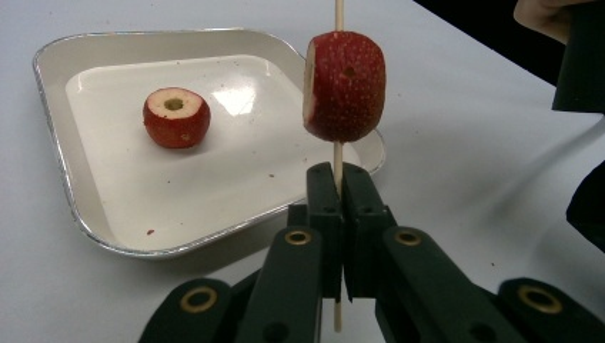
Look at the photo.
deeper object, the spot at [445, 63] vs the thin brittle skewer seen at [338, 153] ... The spot at [445, 63].
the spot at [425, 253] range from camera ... 63 mm.
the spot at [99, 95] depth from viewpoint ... 169 mm.
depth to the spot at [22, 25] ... 197 mm.
